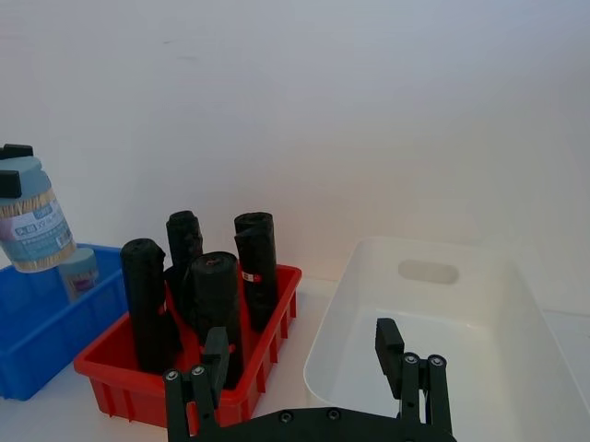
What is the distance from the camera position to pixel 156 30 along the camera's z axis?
53.6 cm

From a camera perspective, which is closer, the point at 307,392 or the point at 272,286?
the point at 307,392

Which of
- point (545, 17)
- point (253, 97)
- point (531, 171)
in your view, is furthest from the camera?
point (253, 97)

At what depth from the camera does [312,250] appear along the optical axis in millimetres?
606

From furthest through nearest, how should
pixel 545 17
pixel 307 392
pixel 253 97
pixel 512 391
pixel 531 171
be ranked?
pixel 253 97 > pixel 531 171 > pixel 545 17 > pixel 512 391 > pixel 307 392

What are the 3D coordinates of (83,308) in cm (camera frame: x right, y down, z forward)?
(-26.2, 10.8, 44.9)

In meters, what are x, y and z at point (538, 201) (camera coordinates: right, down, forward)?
(0.324, -0.027, 0.476)

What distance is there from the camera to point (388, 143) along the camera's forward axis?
50.4cm

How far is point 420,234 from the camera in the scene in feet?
1.774

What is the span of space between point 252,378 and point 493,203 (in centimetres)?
39.0

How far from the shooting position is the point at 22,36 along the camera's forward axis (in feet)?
1.975

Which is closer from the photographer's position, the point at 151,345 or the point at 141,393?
the point at 141,393

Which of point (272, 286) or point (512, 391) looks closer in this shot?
point (512, 391)

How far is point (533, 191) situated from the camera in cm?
47.5

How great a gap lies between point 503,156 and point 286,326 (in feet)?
1.177

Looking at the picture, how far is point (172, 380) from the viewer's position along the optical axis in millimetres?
139

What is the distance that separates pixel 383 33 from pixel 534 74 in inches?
7.28

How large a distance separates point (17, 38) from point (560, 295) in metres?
0.948

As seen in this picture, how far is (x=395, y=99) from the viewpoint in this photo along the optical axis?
0.480 meters

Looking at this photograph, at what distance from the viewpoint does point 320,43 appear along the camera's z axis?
480mm

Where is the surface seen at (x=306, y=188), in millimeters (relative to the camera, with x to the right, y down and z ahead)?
(20, -51, 565)

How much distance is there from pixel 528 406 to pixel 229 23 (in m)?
0.568

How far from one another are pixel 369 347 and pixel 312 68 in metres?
0.376
